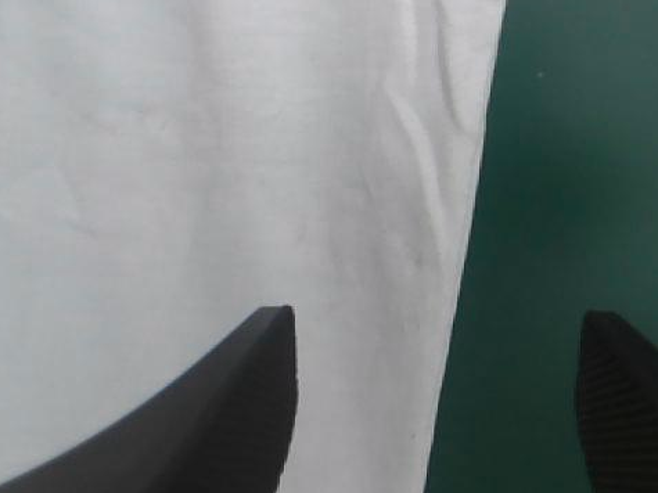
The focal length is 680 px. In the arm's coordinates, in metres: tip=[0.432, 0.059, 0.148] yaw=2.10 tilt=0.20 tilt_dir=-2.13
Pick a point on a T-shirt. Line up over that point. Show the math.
T-shirt: at (241, 68)
Going straight down, the gripper lands at: (456, 252)
Offset right in the picture ≈ -0.058 m
Offset up in the picture ≈ 0.049 m
Picture right, in the arm's axes = (cos(yaw), sin(yaw)) = (cos(2.10), sin(2.10)) = (-0.505, 0.863)
Picture up, in the arm's axes = (-sin(yaw), cos(yaw)) = (-0.863, -0.505)
Move = offset right * picture right + offset up * picture up = -0.058 * (-0.505, 0.863) + 0.049 * (-0.863, -0.505) = (-0.013, -0.075) m
Target = tip + move = (0.432, 0.059) + (-0.013, -0.075) = (0.419, -0.016) m
Distance to move = sqrt((-0.013)^2 + (-0.075)^2) = 0.076 m
Lined up before moving (within 0.02 m)? 0.076 >= 0.02, so no
